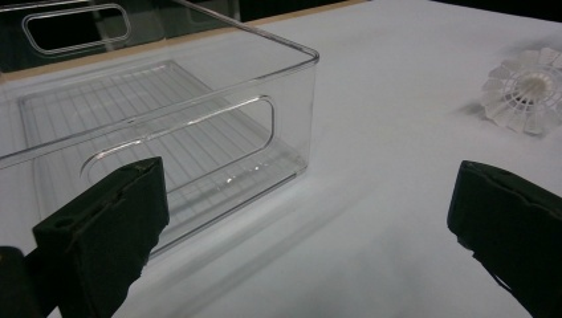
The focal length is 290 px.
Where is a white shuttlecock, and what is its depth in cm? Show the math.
Pixel: (521, 98)
Endpoints: (521, 53), (521, 131)
Apparent size = 131 - 53 = 78 px
Actual size: about 6.1 cm
Depth = focal length * actual size / apparent size = 290 * 6.1 / 78 = 22.7 cm
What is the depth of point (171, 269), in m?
0.143
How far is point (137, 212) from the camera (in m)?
0.074
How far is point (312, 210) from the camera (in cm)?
17.1
